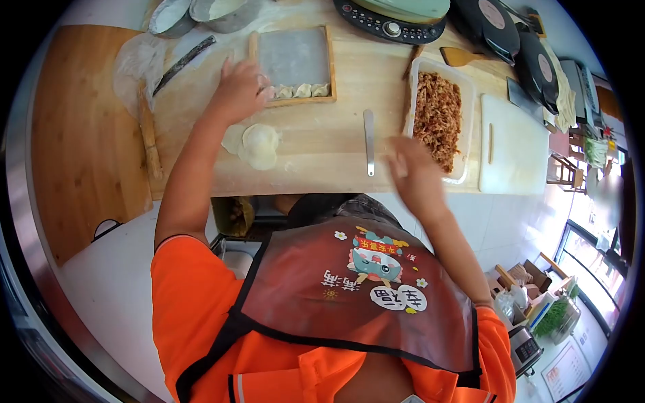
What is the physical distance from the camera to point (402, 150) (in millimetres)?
313

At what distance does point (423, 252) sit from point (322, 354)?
0.230 meters

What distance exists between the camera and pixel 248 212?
3.450 ft

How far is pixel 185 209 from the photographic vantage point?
0.935 ft

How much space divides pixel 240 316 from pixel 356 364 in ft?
0.355

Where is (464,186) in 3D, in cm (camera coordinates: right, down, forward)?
(39.4, -4.5, 48.1)

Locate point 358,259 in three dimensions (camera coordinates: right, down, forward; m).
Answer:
(0.047, 0.074, 0.258)

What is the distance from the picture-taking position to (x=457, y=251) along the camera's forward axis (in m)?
0.273

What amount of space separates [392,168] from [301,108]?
254mm

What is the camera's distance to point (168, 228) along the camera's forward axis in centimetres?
27.2

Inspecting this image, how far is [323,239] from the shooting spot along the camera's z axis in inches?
10.47

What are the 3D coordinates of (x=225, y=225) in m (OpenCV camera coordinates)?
(-0.552, 0.134, 1.093)

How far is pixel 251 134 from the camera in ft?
1.486

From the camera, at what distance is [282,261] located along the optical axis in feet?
0.716

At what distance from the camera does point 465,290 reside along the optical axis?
263 millimetres

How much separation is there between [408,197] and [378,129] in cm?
21.9
